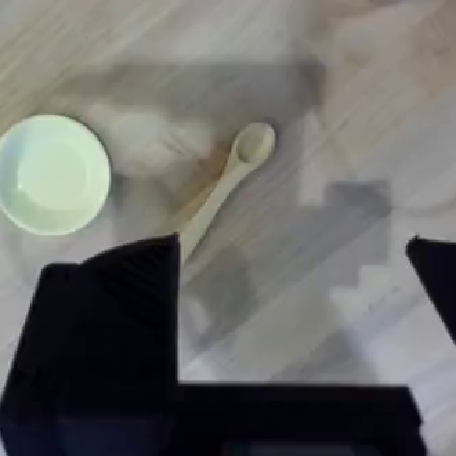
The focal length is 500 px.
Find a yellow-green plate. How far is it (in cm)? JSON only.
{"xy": [51, 170], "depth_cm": 33.9}
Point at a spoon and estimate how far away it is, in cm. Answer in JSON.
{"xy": [254, 140], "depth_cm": 33.5}
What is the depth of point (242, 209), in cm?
34.5
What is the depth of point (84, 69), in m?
0.33
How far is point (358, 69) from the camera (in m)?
0.33
